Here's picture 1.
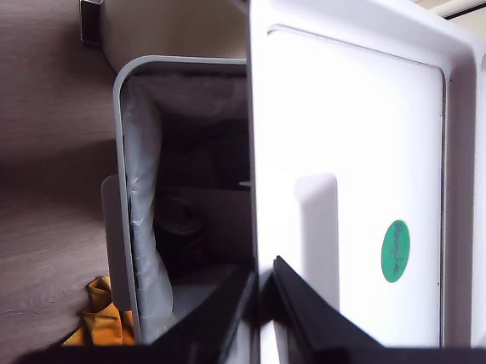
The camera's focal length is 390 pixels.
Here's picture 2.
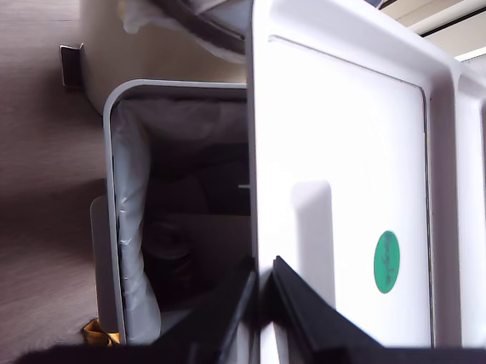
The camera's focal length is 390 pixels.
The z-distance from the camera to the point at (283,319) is 10.3 centimetres.
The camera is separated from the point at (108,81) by 70.9 centimetres.
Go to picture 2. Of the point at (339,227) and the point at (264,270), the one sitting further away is the point at (339,227).
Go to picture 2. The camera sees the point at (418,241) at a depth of 26.1 centimetres.
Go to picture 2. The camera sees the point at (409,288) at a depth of 25.3 centimetres.
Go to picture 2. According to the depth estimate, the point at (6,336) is 82.1 centimetres from the camera.
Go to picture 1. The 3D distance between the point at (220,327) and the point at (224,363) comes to 0.9 centimetres.
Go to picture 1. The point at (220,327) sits 8.5 centimetres from the camera.
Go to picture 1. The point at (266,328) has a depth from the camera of 12.0 centimetres.
